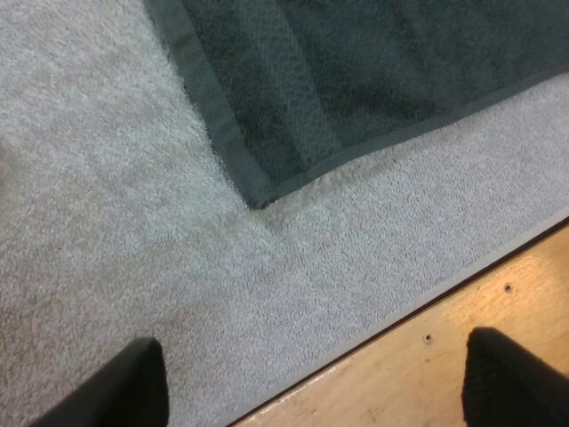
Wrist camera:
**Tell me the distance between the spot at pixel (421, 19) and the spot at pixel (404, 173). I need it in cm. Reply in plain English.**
It comes to 10.2 cm.

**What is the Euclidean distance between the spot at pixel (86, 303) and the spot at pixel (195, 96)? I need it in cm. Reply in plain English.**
approx 13.0 cm

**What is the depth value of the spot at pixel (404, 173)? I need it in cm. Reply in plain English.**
Roughly 35.2 cm from the viewpoint.

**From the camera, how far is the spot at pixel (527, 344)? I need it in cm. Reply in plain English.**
Maybe 37.2 cm.

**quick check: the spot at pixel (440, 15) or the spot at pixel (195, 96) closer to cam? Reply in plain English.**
The spot at pixel (195, 96), it seems.

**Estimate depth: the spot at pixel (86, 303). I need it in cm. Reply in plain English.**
Roughly 29.2 cm from the viewpoint.

